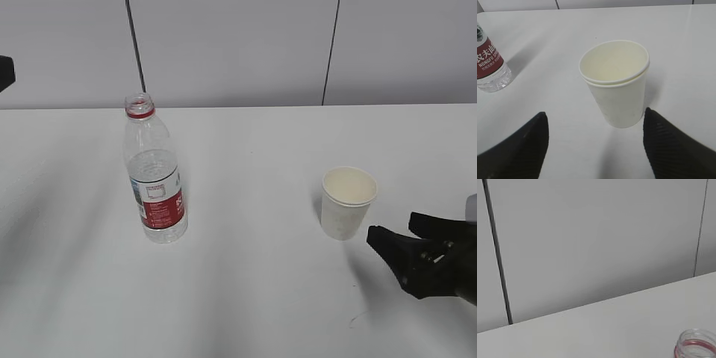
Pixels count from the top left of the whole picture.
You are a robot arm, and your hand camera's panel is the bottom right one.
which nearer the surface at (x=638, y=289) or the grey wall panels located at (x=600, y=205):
the grey wall panels located at (x=600, y=205)
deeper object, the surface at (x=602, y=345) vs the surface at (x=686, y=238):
the surface at (x=686, y=238)
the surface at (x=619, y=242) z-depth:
64.2cm
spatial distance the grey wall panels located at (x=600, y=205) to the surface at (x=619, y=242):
8.5cm
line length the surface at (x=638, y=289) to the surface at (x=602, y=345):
19.7cm
